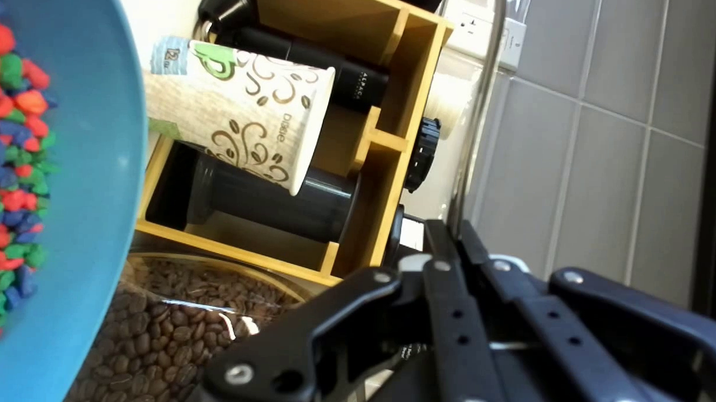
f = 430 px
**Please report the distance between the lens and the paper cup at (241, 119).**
24.9 centimeters.

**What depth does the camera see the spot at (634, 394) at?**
7.0 centimeters.

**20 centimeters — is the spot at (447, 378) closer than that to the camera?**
Yep.

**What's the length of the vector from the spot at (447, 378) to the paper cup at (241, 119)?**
20.9 centimeters.

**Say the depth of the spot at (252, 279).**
29.0 centimeters.

